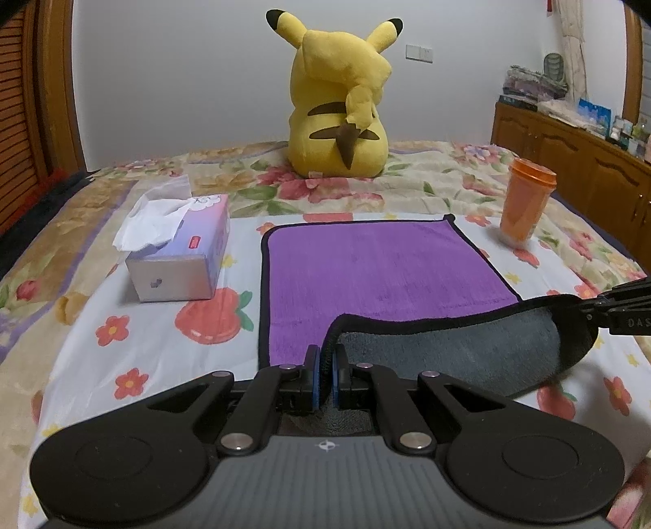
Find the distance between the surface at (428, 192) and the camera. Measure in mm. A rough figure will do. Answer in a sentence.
Its depth is about 614 mm.

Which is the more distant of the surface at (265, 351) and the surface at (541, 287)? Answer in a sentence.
The surface at (541, 287) is more distant.

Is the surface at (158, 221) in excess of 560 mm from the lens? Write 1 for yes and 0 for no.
0

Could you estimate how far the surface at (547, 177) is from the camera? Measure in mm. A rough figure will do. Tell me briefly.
Roughly 344 mm.

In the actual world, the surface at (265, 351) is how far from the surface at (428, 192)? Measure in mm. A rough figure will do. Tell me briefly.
About 522 mm apart.

